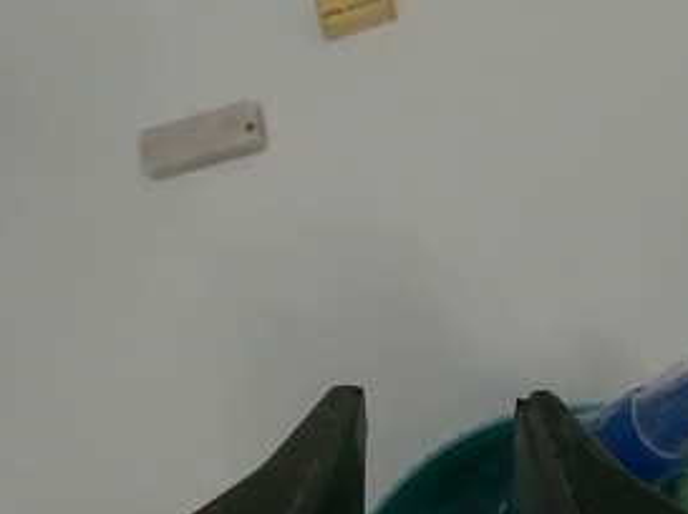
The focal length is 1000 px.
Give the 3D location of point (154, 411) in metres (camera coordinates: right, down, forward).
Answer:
(-0.076, 0.063, 0.413)

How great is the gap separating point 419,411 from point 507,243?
2.94 inches

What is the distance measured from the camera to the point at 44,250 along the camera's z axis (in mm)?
455

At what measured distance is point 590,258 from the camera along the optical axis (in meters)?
0.377

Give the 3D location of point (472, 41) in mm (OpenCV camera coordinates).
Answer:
(55, -92, 423)

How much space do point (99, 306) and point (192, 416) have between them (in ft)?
0.224

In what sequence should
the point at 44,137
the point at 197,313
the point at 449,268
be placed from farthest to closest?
the point at 44,137 > the point at 197,313 > the point at 449,268

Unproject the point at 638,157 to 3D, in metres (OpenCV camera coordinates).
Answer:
(0.117, -0.040, 0.384)

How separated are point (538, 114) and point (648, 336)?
104 millimetres

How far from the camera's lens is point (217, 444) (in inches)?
15.75

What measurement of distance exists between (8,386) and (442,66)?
0.753 ft

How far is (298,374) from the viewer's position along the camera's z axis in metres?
0.399

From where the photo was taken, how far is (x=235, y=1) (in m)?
0.468

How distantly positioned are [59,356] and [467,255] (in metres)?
0.179

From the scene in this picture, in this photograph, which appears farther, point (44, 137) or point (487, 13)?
point (44, 137)

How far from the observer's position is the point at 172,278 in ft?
1.413

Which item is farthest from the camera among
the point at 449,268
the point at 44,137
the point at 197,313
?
the point at 44,137

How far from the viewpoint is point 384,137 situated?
1.383 feet

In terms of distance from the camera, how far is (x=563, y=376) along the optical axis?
0.366m

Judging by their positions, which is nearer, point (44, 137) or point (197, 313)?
point (197, 313)

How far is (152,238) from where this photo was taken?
0.440 metres

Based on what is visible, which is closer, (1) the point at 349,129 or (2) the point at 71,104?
(1) the point at 349,129

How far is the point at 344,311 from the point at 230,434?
0.217 ft
